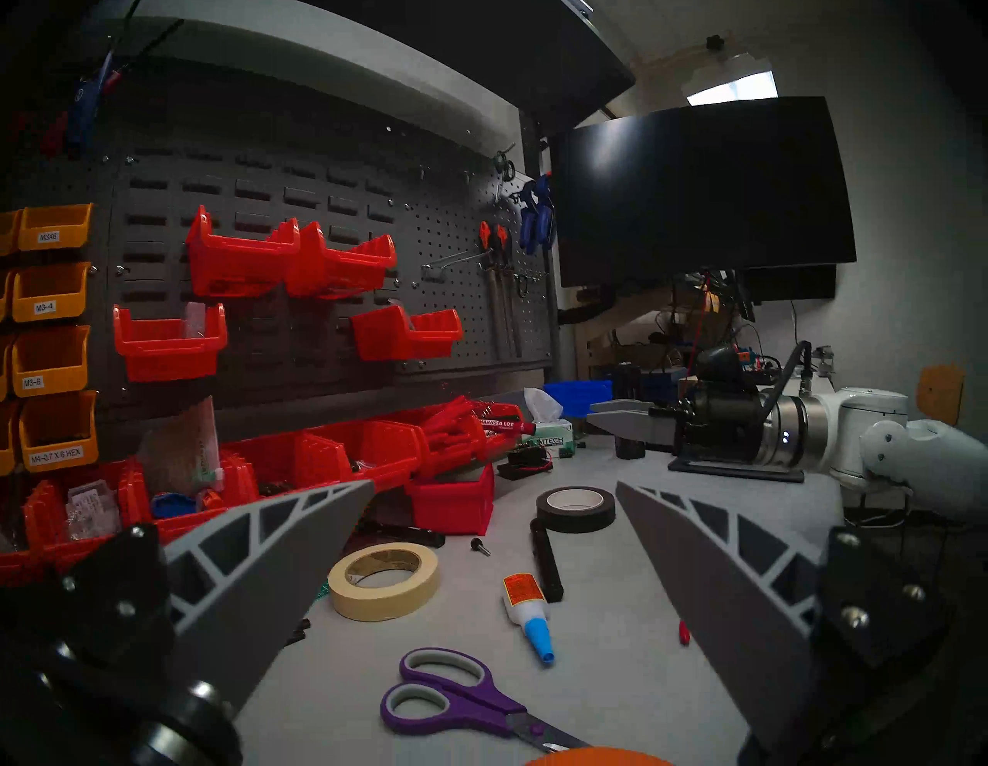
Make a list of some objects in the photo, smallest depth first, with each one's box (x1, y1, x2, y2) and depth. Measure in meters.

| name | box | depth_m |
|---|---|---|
| purple scissors | [380, 647, 589, 752] | 0.218 |
| red plastic bin | [113, 304, 227, 382] | 0.293 |
| white glue bottle | [502, 573, 554, 665] | 0.314 |
| beige masking tape roll | [328, 543, 440, 622] | 0.330 |
| red plastic bin | [186, 205, 300, 297] | 0.355 |
| red plastic bin | [284, 222, 396, 299] | 0.430 |
| red plastic bin | [405, 464, 494, 535] | 0.494 |
| black tape roll | [536, 486, 615, 533] | 0.518 |
| red plastic bin | [306, 420, 421, 492] | 0.518 |
| red plastic bin | [351, 305, 463, 361] | 0.541 |
| black monitor | [551, 97, 856, 286] | 0.658 |
| tissue box | [522, 420, 574, 458] | 0.846 |

